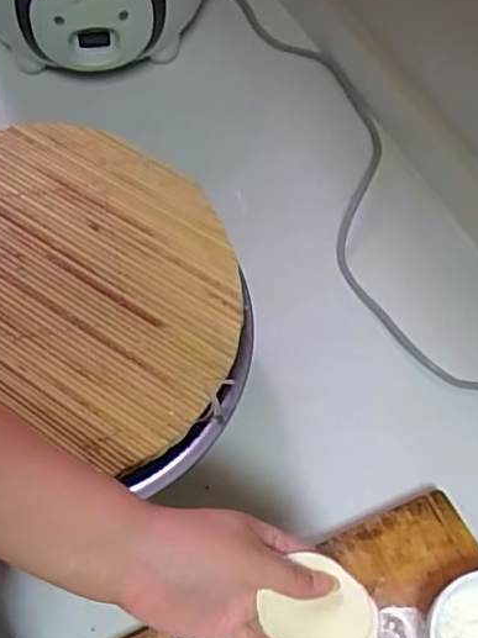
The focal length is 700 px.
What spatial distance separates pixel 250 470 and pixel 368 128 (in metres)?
0.40

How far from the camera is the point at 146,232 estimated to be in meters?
0.58

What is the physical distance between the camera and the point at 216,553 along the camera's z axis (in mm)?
352

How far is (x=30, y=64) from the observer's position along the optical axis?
30.95 inches

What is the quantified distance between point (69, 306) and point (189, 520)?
9.53 inches

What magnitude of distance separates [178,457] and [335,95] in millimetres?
477

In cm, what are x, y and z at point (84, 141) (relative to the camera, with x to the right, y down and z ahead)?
(-13.7, -15.1, 62.6)

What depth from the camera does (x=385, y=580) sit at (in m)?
0.54

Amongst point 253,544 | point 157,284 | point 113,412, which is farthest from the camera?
point 157,284

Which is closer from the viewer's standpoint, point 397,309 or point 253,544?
point 253,544

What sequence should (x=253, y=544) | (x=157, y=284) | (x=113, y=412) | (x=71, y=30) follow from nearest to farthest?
1. (x=253, y=544)
2. (x=113, y=412)
3. (x=157, y=284)
4. (x=71, y=30)

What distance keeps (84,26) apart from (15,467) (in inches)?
19.41

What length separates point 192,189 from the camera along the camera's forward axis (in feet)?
1.99

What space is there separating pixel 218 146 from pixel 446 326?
0.32m

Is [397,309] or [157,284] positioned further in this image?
[397,309]

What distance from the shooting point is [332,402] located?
0.64 m

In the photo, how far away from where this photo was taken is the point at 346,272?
28.00 inches

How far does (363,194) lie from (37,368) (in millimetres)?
392

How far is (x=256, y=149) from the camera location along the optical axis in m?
0.80

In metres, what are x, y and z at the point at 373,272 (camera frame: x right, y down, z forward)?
(0.128, -0.040, 0.713)

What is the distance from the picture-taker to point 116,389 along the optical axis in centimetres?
51.4

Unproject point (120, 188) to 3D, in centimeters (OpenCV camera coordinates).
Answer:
(-10.3, -10.7, 60.5)

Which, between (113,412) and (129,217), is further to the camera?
(129,217)
